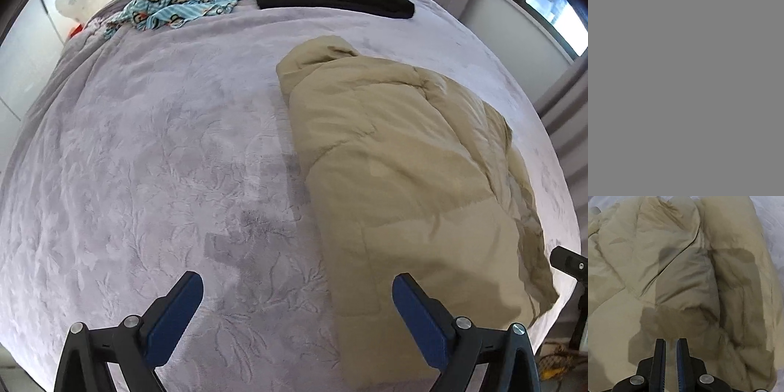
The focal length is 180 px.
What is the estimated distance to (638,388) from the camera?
0.071m

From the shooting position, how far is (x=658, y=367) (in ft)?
0.294

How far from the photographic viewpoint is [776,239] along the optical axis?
24.5cm

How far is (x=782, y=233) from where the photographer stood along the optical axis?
0.247 metres
